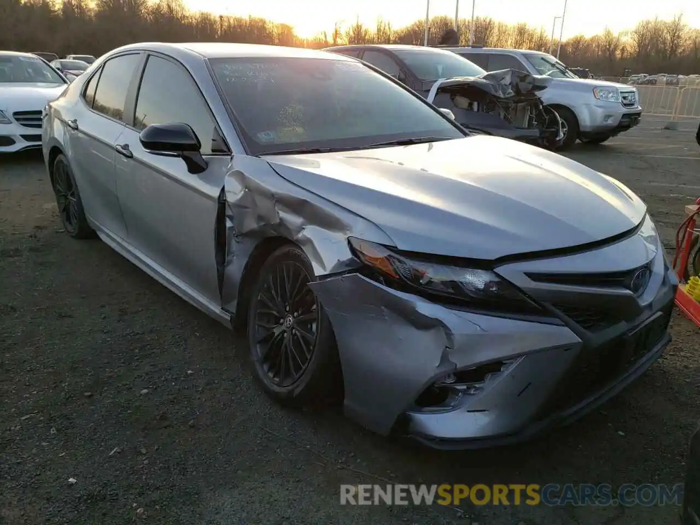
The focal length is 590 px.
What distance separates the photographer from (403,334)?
1.96 m

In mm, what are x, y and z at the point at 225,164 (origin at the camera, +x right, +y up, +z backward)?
(-583, 460, -2746)

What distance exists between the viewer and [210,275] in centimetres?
291

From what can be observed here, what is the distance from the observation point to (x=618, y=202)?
254 cm

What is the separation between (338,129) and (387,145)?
276 millimetres

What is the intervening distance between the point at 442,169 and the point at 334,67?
134cm

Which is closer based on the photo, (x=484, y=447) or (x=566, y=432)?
(x=484, y=447)

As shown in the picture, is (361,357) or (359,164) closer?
(361,357)

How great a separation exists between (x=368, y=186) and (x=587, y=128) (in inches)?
382

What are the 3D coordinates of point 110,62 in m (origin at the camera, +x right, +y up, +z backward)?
(-1.71, 1.43, -4.20)

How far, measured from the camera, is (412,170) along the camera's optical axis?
254cm

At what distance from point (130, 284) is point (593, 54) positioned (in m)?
79.3

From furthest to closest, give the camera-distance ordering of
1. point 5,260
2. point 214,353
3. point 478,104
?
point 478,104
point 5,260
point 214,353

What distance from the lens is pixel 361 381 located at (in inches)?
83.0

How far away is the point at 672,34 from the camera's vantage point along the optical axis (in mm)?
71562

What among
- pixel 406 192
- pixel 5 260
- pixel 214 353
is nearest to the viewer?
pixel 406 192

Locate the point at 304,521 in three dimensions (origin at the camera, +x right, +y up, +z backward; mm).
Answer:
(-157, -894, -2021)

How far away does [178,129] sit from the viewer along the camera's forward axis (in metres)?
2.77

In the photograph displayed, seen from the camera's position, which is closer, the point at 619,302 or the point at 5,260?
the point at 619,302

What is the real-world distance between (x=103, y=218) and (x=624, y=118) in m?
9.84

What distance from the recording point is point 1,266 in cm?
440

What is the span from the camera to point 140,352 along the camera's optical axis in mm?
3166

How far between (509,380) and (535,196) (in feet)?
2.66
